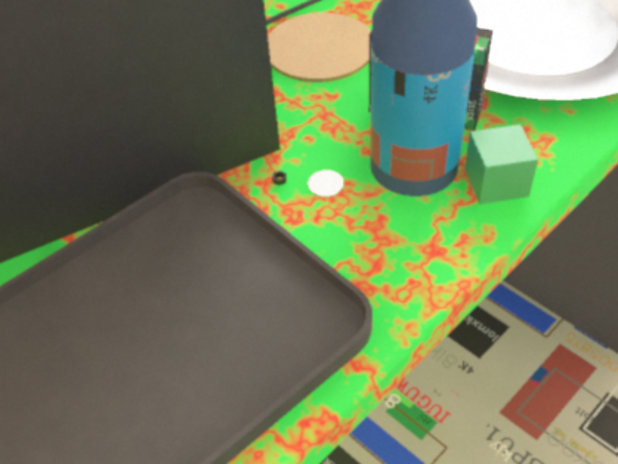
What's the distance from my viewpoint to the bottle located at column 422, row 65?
436 mm.

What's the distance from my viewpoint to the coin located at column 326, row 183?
527 mm.

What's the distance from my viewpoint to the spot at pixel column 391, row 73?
450 mm.

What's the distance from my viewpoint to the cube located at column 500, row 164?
483 mm.

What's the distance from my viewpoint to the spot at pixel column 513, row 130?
503 mm.

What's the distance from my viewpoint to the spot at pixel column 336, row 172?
537 mm.

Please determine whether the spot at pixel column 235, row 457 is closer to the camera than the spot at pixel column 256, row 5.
Yep.

